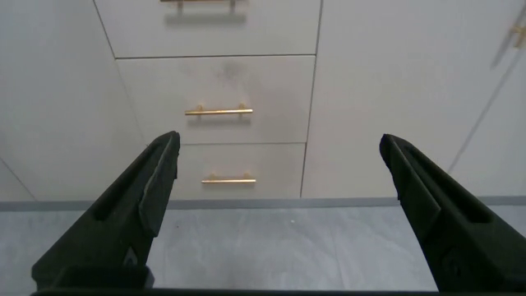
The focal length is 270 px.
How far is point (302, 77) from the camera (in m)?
0.561
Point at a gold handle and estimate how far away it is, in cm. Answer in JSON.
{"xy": [200, 111], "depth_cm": 59.2}
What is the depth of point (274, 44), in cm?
51.9
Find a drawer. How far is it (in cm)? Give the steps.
Pixel: (265, 27)
Endpoints: (105, 28), (316, 28)
Size in pixels = 316 - 105 = 211 px
Real size ≈ 39.1 cm
Distance from the camera = focal length * real size / size in pixels = 270 * 39.1 / 211 = 50.0 cm
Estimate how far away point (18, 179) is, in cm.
75.8
